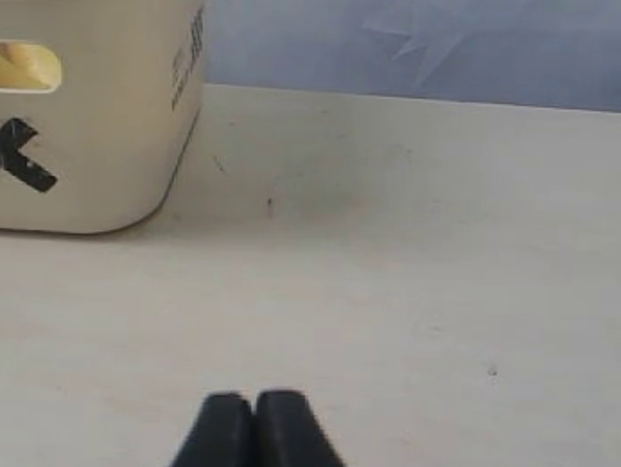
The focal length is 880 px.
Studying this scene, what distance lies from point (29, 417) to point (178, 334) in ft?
0.268

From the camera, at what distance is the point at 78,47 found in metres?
0.423

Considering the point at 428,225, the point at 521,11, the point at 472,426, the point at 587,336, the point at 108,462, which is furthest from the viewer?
the point at 521,11

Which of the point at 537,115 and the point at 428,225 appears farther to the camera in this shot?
the point at 537,115

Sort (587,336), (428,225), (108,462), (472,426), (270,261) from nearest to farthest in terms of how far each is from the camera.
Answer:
(108,462), (472,426), (587,336), (270,261), (428,225)

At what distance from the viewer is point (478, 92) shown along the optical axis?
796 mm

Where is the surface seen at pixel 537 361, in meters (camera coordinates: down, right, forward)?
(0.060, 0.105, 0.421)

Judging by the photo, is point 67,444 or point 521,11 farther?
point 521,11

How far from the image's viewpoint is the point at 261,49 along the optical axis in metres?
0.811

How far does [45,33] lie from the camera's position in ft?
1.360

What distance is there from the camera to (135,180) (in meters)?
0.485

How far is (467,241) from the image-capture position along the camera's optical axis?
0.508 meters

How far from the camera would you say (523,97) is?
79.2cm

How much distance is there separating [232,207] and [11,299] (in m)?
0.145

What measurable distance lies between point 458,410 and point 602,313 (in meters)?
0.111

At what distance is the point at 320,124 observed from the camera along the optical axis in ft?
2.068

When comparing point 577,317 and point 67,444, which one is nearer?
point 67,444

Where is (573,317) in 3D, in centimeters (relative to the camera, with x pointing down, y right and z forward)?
(4.1, 13.0, 45.2)

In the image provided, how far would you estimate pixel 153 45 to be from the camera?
45.4 cm

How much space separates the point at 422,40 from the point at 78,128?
1.351 feet

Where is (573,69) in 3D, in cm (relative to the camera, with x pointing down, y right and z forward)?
(-14.0, 22.3, 77.1)

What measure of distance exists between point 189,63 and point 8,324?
0.215 meters

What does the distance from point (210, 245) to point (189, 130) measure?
131 millimetres
